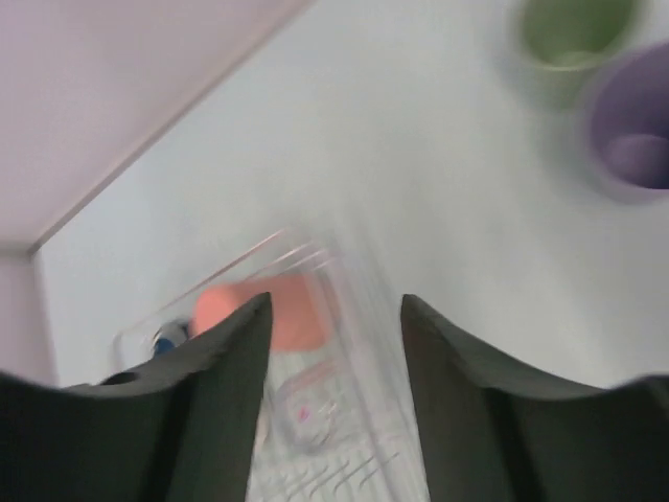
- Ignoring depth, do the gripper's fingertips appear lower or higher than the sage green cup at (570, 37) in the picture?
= lower
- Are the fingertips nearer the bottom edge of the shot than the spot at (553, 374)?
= no
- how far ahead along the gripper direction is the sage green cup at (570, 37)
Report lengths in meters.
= 0.270
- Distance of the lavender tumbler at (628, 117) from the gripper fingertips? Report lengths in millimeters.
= 284
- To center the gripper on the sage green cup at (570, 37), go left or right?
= right
